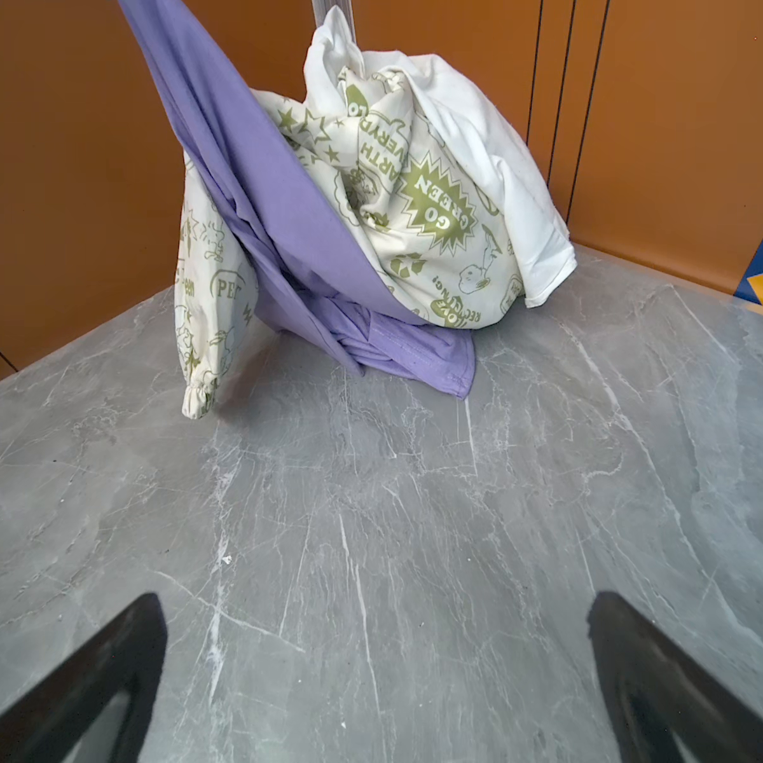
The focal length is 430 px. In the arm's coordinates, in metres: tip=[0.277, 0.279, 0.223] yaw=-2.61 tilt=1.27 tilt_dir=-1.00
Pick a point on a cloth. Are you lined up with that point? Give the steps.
Cloth: pixel (308, 219)
Going straight down, the gripper lands at: (424, 750)
Error right in the picture ≈ -0.053 m
Error up in the picture ≈ 0.269 m
Picture right, in the arm's axes = (cos(yaw), sin(yaw)) = (cos(-2.61), sin(-2.61)) = (-0.862, -0.507)
Picture up, in the arm's axes = (-sin(yaw), cos(yaw)) = (0.507, -0.862)
Move = error right × picture right + error up × picture up = -0.053 × (-0.862, -0.507) + 0.269 × (0.507, -0.862) = (0.182, -0.205) m
Goal = tip + move = (0.277, 0.279) + (0.182, -0.205) = (0.459, 0.074) m
Length of the move = √(0.182² + (-0.205)²) = 0.274 m
Lined up (within 0.02 m)? 0.274 ≥ 0.02, so no
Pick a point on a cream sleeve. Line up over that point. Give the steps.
Cream sleeve: pixel (203, 316)
Going straight down, the gripper lands at: (424, 750)
Error right in the picture ≈ -0.144 m
Error up in the picture ≈ 0.234 m
Picture right, in the arm's axes = (cos(yaw), sin(yaw)) = (cos(-2.61), sin(-2.61)) = (-0.862, -0.507)
Picture up, in the arm's axes = (-sin(yaw), cos(yaw)) = (0.507, -0.862)
Move = error right × picture right + error up × picture up = -0.144 × (-0.862, -0.507) + 0.234 × (0.507, -0.862) = (0.243, -0.129) m
Goal = tip + move = (0.277, 0.279) + (0.243, -0.129) = (0.520, 0.150) m
Length of the move = √(0.243² + (-0.129)²) = 0.275 m
Lined up before moving (within 0.02 m)? 0.275 ≥ 0.02, so no
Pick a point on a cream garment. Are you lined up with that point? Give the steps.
Cream garment: pixel (414, 219)
Going straight down, the gripper lands at: (424, 750)
Error right in the picture ≈ 0.026 m (measured parallel to the ground, though from here the point appears left of the landing spot)
Error up in the picture ≈ 0.289 m
Picture right, in the arm's axes = (cos(yaw), sin(yaw)) = (cos(-2.61), sin(-2.61)) = (-0.862, -0.507)
Picture up, in the arm's axes = (-sin(yaw), cos(yaw)) = (0.507, -0.862)
Move = error right × picture right + error up × picture up = 0.026 × (-0.862, -0.507) + 0.289 × (0.507, -0.862) = (0.124, -0.262) m
Goal = tip + move = (0.277, 0.279) + (0.124, -0.262) = (0.401, 0.017) m
Length of the move = √(0.124² + (-0.262)²) = 0.290 m
Lined up (within 0.02 m)? 0.290 ≥ 0.02, so no
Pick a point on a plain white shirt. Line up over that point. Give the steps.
Plain white shirt: pixel (494, 152)
Going straight down, the gripper lands at: (424, 750)
Error right in the picture ≈ 0.096 m
Error up in the picture ≈ 0.329 m
Picture right, in the arm's axes = (cos(yaw), sin(yaw)) = (cos(-2.61), sin(-2.61)) = (-0.862, -0.507)
Picture up, in the arm's axes = (-sin(yaw), cos(yaw)) = (0.507, -0.862)
Move = error right × picture right + error up × picture up = 0.096 × (-0.862, -0.507) + 0.329 × (0.507, -0.862) = (0.084, -0.332) m
Goal = tip + move = (0.277, 0.279) + (0.084, -0.332) = (0.361, -0.053) m
Length of the move = √(0.084² + (-0.332)²) = 0.342 m
Lined up before moving (within 0.02 m)? 0.342 ≥ 0.02, so no
